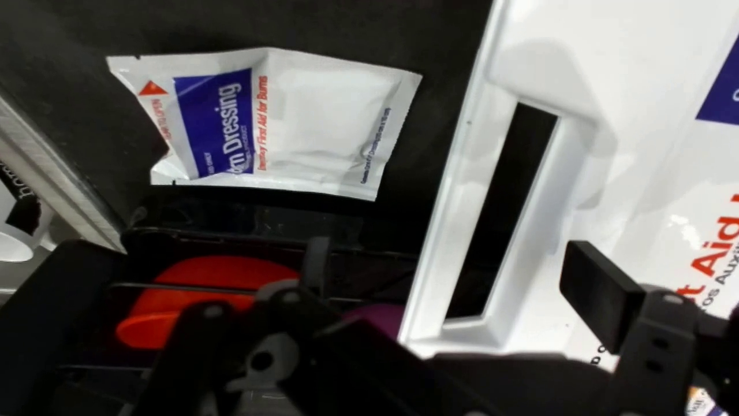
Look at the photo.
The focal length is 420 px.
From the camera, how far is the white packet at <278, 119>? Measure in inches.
9.0
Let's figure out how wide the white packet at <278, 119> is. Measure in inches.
5.0
